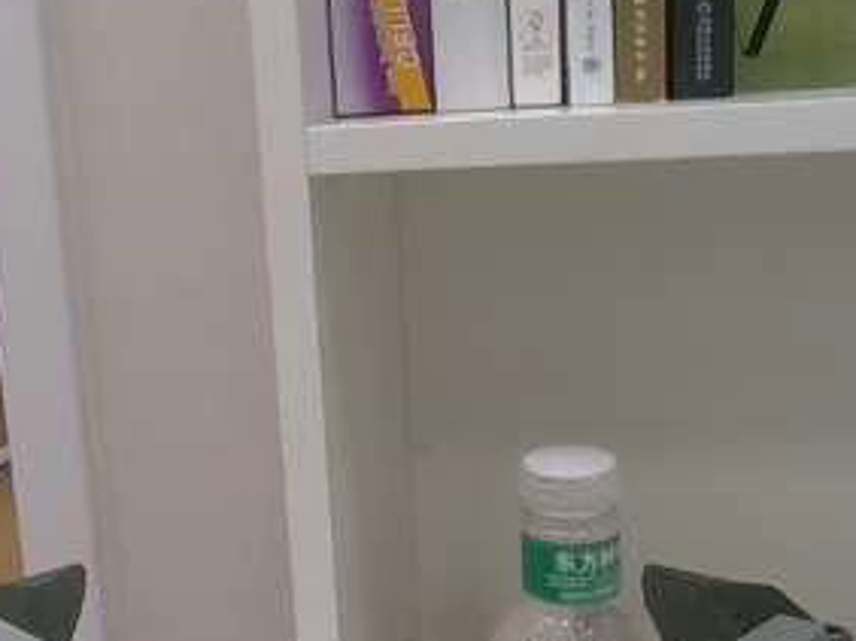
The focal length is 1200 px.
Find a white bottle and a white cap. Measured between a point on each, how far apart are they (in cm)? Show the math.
White bottle: at (575, 624), depth: about 48.7 cm
White cap: at (566, 478), depth: about 47.8 cm
Offset in the image plane: about 6.1 cm
Depth offset = 48.7 - 47.8 = 0.9 cm
Distance = sqrt(offset in the image plane^2 + depth offset^2) = sqrt(6.1^2 + 0.9^2) = 6.2 cm
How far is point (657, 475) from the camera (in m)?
0.69
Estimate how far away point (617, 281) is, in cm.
67.3
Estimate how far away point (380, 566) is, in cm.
60.7
